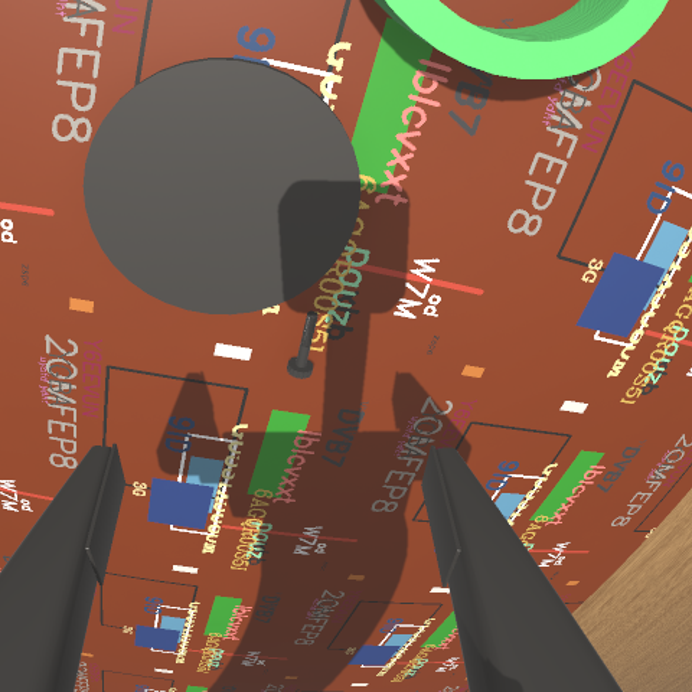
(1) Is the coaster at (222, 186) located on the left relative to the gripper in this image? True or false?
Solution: true
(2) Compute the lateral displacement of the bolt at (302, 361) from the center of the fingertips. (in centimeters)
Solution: 1.0 cm right
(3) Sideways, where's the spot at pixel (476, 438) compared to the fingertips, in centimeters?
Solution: 9.0 cm right
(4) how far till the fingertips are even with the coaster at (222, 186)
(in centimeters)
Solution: roughly 8.2 cm
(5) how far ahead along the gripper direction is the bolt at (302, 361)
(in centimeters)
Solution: roughly 8.1 cm
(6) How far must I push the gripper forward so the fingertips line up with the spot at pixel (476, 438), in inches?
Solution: roughly 3.6 in
